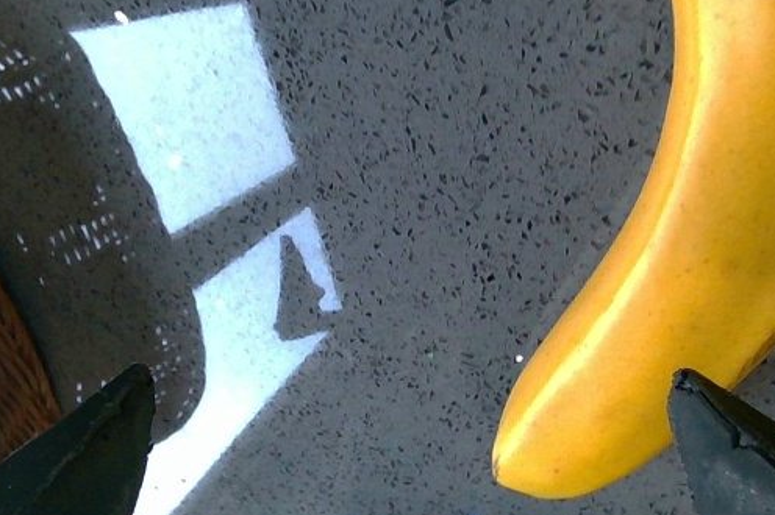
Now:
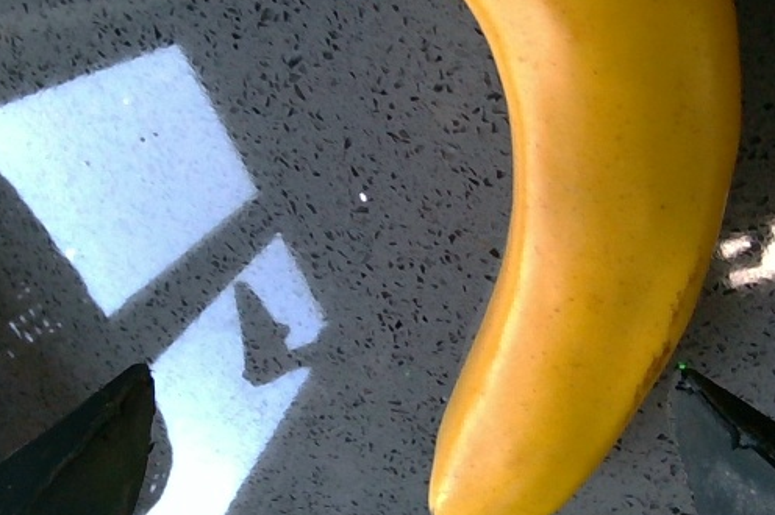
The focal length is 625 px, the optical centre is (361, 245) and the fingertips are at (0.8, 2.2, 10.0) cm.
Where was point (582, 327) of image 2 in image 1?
[709, 291]
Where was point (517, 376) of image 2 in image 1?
[629, 332]
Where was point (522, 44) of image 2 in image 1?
[723, 0]
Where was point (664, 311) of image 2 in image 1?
out of view
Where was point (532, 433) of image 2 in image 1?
[628, 389]
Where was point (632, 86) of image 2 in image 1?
out of view
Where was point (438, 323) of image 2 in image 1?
[531, 283]
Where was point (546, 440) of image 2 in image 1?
[640, 399]
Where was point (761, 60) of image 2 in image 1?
out of view
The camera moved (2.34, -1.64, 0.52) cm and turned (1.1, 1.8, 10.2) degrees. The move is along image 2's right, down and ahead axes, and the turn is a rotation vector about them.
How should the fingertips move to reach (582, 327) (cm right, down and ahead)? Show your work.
Match in image 1: (709, 291)
Lens distortion: small
Without the rotation = (709, 291) rotated by (-1.1, -1.8, -10.2) degrees = (688, 242)
Disparity in x = 688 - 582 = 106 px
Pixels from centre = 688 - 361 = 327 px
Depth = (focal length · move right - pixels from centre · move ahead) / disparity = (625 · 2.34 - 327 · 0.52) / 106 = (1462.5 - 170.04) / 106 = 1292.46 / 106 = 12.2 cm
Right of the camera = (x - centre x) · depth / focal length = (582 - 361) · 12.2 / 625 = 4.3 cm
Down from the camera = (y - centre y) · depth / focal length = (327 - 245) · 12.2 / 625 = 1.6 cm
From the fingertips = (right, down, depth) - fingertips = (4.3, 1.6, 12.2) - (0.8, 2.2, 10.0) = (3.5, -0.6, 2.2) cm
Between the fingers? no
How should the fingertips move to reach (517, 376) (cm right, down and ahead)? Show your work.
Match in image 1: (629, 332)
Lens distortion: small
Without the rotation = (629, 332) rotated by (-1.1, -1.8, -10.2) degrees = (619, 296)
Disparity in x = 619 - 517 = 102 px
Pixels from centre = 619 - 361 = 258 px
Depth = (focal length · move right - pixels from centre · move ahead) / disparity = (625 · 2.34 - 258 · 0.52) / 102 = (1462.5 - 134.16) / 102 = 1328.34 / 102 = 13.0 cm
Right of the camera = (x - centre x) · depth / focal length = (517 - 361) · 13.0 / 625 = 3.2 cm
Down from the camera = (y - centre y) · depth / focal length = (376 - 245) · 13.0 / 625 = 2.7 cm
From the fingertips = (right, down, depth) - fingertips = (3.2, 2.7, 13.0) - (0.8, 2.2, 10.0) = (2.4, 0.5, 3.0) cm
Between the fingers? no
